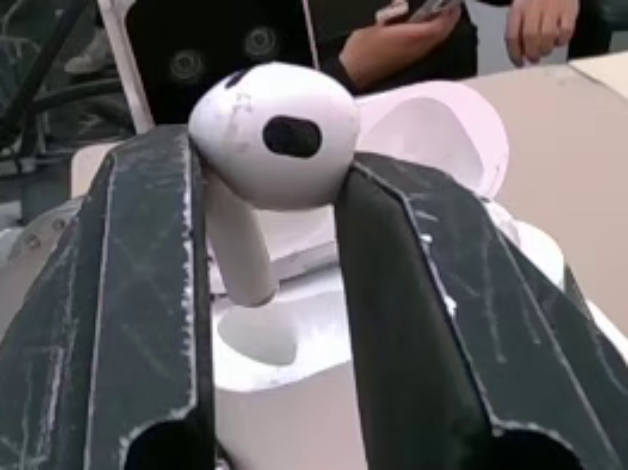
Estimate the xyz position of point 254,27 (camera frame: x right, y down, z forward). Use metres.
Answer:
(-0.013, -0.045, 0.202)

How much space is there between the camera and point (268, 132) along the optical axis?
97mm

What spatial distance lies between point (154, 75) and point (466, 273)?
0.458 feet

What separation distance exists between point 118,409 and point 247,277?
70 millimetres

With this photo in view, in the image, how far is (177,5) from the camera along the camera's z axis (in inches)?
7.59

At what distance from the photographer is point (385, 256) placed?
3.21 inches

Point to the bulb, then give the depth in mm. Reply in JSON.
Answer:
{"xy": [271, 137], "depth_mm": 97}

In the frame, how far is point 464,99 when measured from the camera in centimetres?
13.6

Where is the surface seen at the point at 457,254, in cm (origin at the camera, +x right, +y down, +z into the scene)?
(1.1, 0.1, 7.5)

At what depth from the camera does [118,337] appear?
0.211ft

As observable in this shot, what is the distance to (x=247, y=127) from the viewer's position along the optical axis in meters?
0.098

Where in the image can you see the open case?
(290,342)

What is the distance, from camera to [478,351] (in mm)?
67

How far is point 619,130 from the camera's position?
2.115 ft
